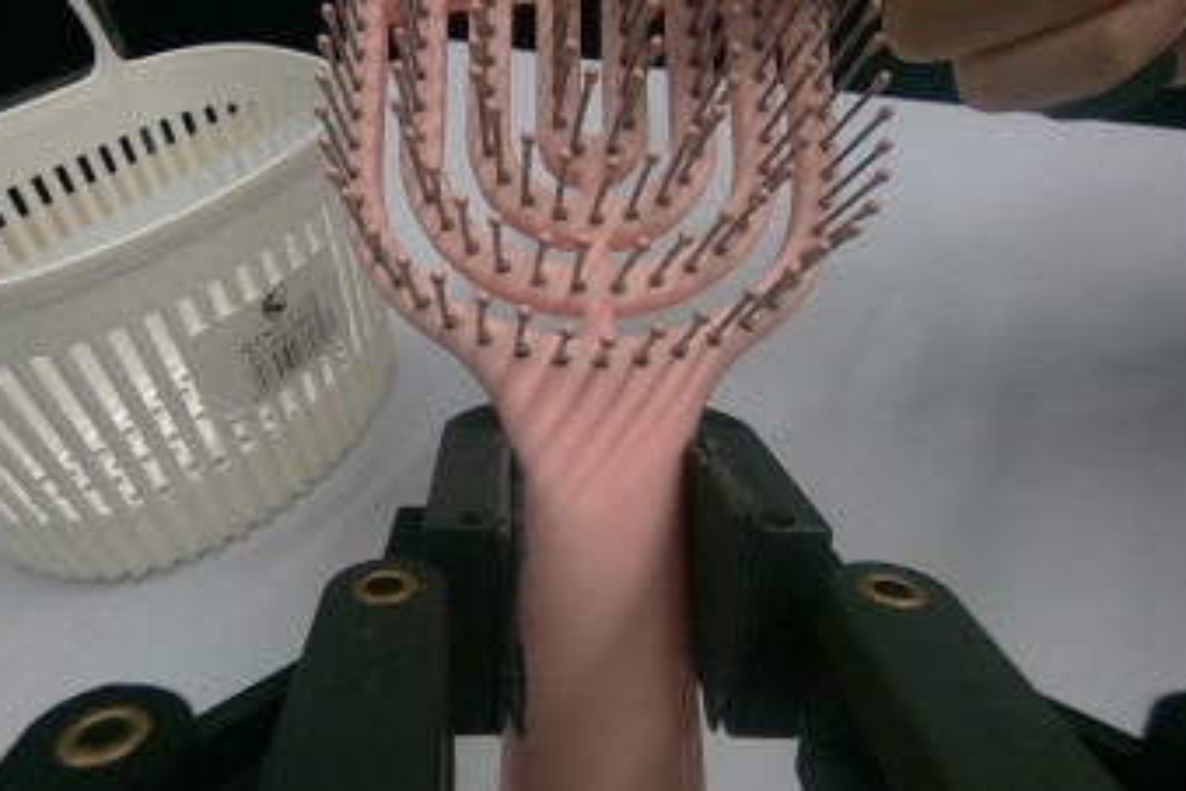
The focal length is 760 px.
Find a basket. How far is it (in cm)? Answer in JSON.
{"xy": [85, 309], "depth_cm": 16.1}
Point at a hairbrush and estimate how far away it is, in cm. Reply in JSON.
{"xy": [593, 239], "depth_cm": 9.0}
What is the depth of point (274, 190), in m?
0.183
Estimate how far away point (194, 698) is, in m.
0.195
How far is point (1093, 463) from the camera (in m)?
0.229
